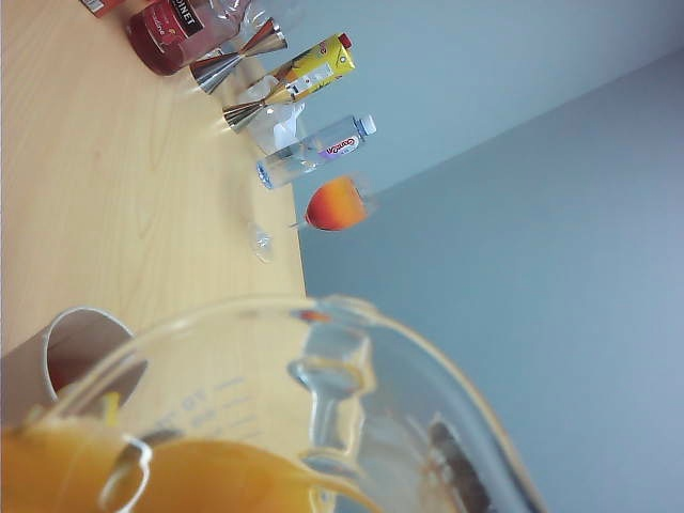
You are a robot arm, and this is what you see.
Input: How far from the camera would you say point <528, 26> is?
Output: Somewhere near 205.3 cm.
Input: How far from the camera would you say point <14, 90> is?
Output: Somewhere near 44.0 cm.
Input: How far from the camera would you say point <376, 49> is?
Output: Somewhere near 202.4 cm.
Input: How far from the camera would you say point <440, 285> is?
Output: Somewhere near 206.8 cm.
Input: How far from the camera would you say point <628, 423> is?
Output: Somewhere near 145.4 cm.
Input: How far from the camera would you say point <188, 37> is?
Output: Somewhere near 67.3 cm.
